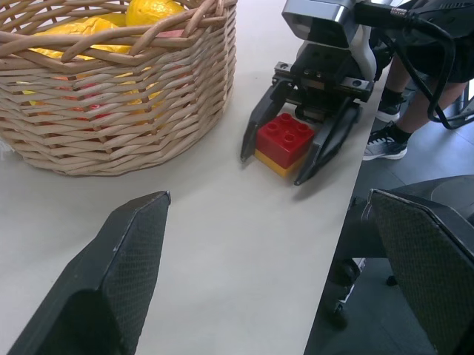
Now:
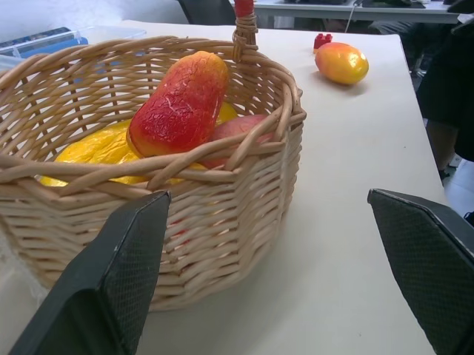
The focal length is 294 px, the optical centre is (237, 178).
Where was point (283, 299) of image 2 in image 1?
[197, 180]
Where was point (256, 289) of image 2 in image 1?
[178, 170]
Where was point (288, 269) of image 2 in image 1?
[210, 159]
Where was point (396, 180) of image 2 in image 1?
hidden
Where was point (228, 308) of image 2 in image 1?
[151, 180]
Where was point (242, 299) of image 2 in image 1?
[164, 176]
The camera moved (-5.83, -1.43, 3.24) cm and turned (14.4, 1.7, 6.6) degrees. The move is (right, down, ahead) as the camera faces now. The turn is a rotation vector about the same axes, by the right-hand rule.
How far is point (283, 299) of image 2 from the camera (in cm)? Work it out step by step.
Match in image 1: (197, 180)
Lens distortion: small
Without the rotation = (197, 180) rotated by (-14.4, -1.7, -6.6) degrees = (191, 261)
Disparity in x = 191 − 283 = -92 px
Pixels from centre = 191 − 237 = -46 px
Depth = (focal length × move right − pixels from centre × move ahead) ÷ disparity = (294 × (-5.83) − (-46) × 3.24) ÷ (-92) = (-1714.02 − (-149.04)) ÷ (-92) = -1564.98 ÷ (-92) = 17.0 cm
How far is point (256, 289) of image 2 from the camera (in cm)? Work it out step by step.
Match in image 1: (178, 170)
Lens distortion: small
Without the rotation = (178, 170) rotated by (-14.4, -1.7, -6.6) degrees = (171, 253)
Disparity in x = 171 − 256 = -85 px
Pixels from centre = 171 − 237 = -66 px
Depth = (focal length × move right − pixels from centre × move ahead) ÷ disparity = (294 × (-5.83) − (-66) × 3.24) ÷ (-85) = (-1714.02 − (-213.84)) ÷ (-85) = -1500.18 ÷ (-85) = 17.6 cm
